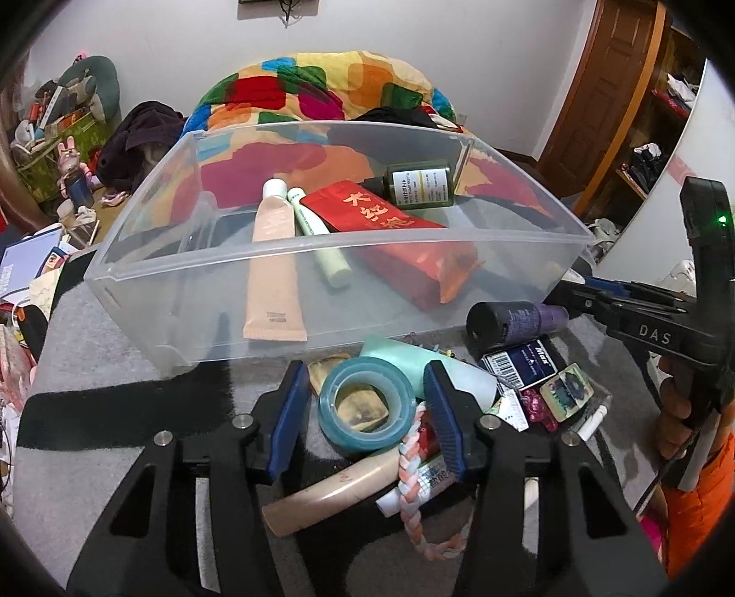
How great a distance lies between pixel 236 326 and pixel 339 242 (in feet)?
0.196

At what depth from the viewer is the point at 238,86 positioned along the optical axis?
0.516m

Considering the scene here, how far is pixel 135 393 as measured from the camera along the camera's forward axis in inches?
4.14

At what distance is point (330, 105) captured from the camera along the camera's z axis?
0.627 m

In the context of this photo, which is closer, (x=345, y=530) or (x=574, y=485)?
(x=574, y=485)

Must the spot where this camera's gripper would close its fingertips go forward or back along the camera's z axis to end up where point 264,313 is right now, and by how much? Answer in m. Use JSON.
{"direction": "back", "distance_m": 0.022}

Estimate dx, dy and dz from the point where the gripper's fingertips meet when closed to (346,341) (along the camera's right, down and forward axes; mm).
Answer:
(-11, -12, 12)

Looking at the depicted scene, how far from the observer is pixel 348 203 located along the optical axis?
20.4cm

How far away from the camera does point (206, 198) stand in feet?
0.654

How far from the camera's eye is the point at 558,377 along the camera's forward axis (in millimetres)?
128

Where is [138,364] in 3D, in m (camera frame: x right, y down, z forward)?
(-0.129, 0.038, 0.116)

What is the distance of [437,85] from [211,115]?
153.1cm

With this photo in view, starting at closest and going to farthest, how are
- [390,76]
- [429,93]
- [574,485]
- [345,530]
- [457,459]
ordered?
1. [574,485]
2. [457,459]
3. [345,530]
4. [390,76]
5. [429,93]

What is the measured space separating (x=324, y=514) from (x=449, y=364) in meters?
0.089

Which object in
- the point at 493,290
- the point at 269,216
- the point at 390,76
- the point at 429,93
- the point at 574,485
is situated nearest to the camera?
the point at 574,485

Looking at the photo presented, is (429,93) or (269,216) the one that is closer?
(269,216)

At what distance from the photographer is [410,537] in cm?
7.9

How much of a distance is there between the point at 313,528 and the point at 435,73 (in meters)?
1.993

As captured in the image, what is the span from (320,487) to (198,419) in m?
0.067

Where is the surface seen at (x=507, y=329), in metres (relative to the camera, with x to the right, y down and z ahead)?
(0.074, 0.018, 0.137)

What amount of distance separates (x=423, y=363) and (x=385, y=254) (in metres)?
0.059

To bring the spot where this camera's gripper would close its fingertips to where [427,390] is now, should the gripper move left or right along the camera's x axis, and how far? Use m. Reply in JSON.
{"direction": "right", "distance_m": 0.024}

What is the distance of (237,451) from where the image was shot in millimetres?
61

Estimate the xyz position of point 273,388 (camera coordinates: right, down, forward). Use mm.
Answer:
(-46, 45, 126)

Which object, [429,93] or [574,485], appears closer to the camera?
[574,485]

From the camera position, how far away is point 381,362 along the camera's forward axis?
11.7cm

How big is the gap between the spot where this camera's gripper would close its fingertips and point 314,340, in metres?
0.029
